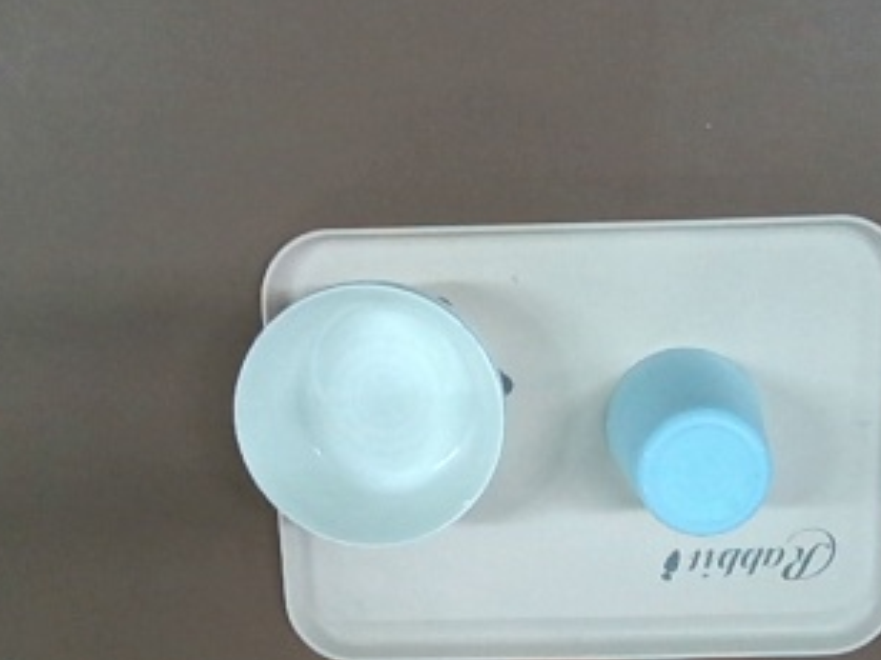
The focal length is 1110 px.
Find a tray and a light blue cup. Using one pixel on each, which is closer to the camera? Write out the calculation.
Tray: pixel (553, 572), depth ≈ 56.1 cm
Light blue cup: pixel (687, 435), depth ≈ 46.1 cm
Comparison: 46.1 < 56.1
Closer to the camera: light blue cup
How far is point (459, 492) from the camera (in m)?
0.51
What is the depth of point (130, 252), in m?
0.54
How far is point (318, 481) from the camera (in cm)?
51.9
